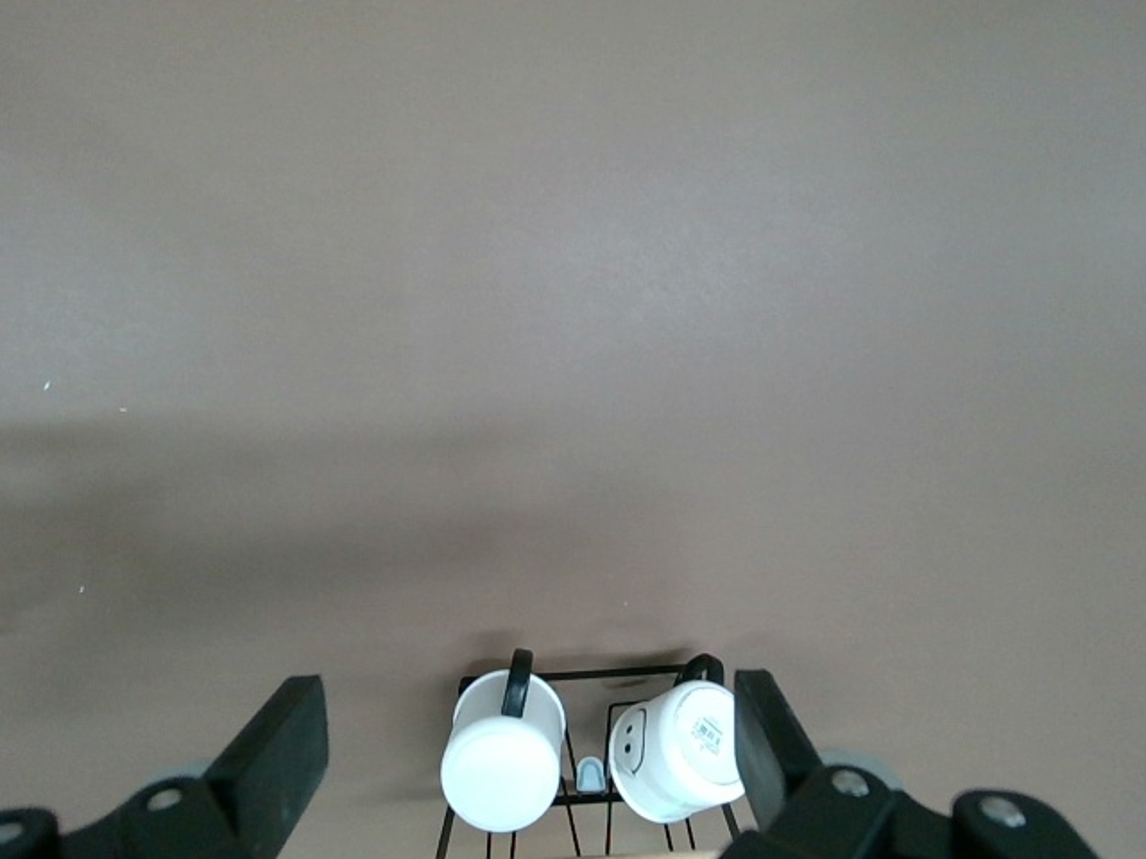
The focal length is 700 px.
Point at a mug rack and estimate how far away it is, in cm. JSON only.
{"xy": [611, 797], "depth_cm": 60.5}
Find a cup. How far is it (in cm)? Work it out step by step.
Position in the image: (504, 750)
Edges: (451, 735), (561, 746)
Span in pixels = sqrt((561 - 451)^2 + (746 - 735)^2) = 111 px
True span ≈ 8.1 cm
Depth = focal length * true span / span in pixels = 700 * 8.1 / 111 = 51.1 cm
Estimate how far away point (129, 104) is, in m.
0.563
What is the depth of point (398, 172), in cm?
57.8
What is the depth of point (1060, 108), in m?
0.586
